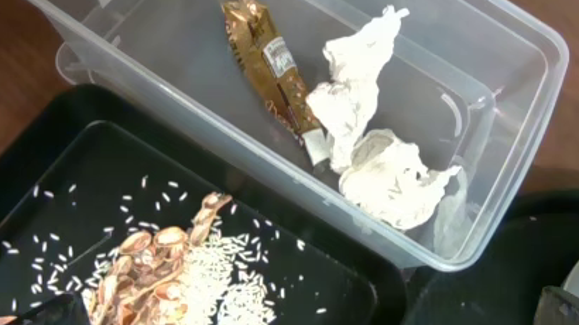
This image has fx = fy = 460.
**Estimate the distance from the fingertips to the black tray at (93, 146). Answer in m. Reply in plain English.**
Straight-line range from the fingertips to the black tray at (93, 146): 0.291 meters.

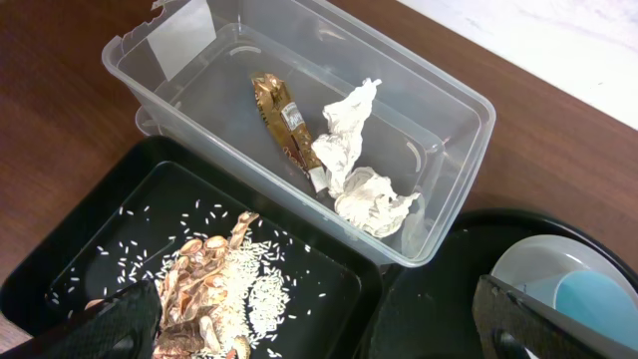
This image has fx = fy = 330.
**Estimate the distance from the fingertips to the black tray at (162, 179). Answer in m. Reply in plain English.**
Straight-line range from the fingertips to the black tray at (162, 179): 0.291 meters.

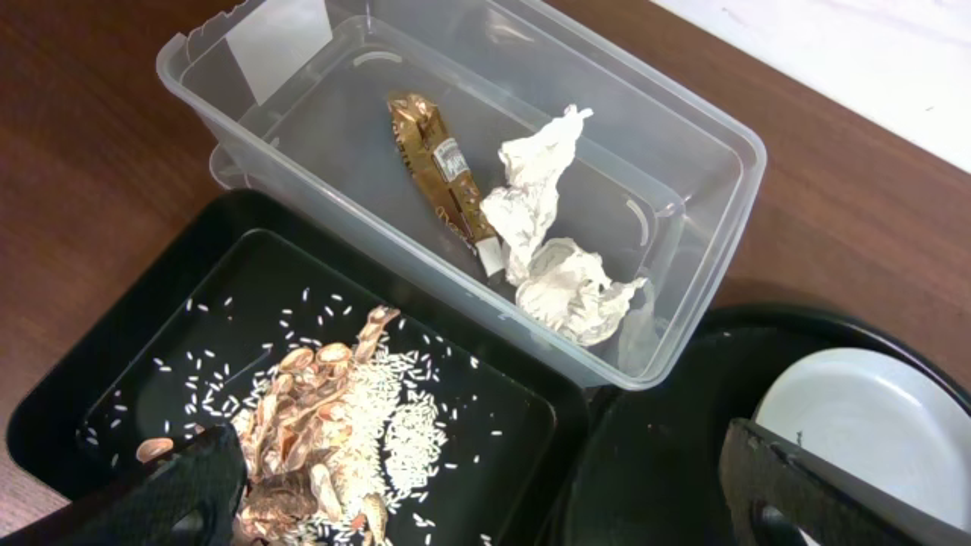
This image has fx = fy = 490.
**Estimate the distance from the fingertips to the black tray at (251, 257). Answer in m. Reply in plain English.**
Straight-line range from the fingertips to the black tray at (251, 257): 0.289 meters.

